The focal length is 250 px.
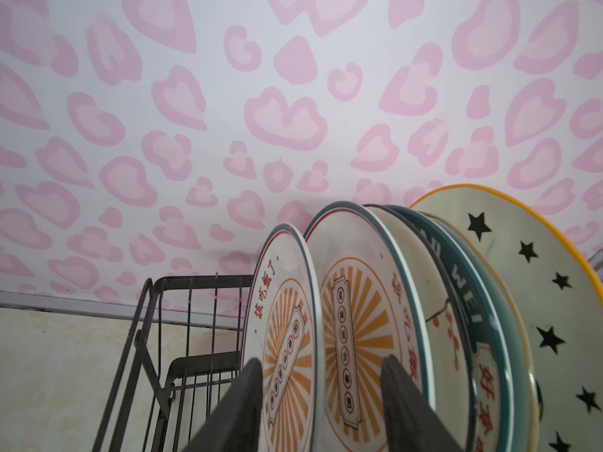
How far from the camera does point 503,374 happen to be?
0.111 meters

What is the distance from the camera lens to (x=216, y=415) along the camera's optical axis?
0.223ft

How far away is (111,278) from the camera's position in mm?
469

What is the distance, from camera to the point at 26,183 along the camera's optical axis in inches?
14.45

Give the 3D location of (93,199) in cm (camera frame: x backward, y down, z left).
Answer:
(-38.0, -3.6, 29.2)

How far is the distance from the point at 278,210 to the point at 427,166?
22.4 centimetres

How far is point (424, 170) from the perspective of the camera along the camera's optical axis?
34.9cm

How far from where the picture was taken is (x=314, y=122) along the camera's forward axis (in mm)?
317

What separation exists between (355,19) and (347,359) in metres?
0.305

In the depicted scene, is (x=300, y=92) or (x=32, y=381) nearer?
(x=300, y=92)

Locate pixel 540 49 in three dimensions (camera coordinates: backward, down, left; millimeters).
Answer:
(-265, -186, -269)

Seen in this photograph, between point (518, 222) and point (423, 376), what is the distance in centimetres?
13.0

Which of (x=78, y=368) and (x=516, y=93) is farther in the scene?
(x=78, y=368)

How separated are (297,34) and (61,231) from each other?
1.426ft

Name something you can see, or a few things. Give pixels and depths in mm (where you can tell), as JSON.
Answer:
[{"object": "star plate", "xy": [547, 293], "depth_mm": 146}, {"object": "teal plate", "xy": [502, 313], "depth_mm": 118}, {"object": "cream branch plate", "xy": [430, 313]}, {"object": "navy-lettered plate", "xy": [466, 289], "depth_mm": 131}]

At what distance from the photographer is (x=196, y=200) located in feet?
1.249

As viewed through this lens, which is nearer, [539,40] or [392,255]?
[392,255]

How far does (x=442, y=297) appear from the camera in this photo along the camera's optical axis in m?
0.120
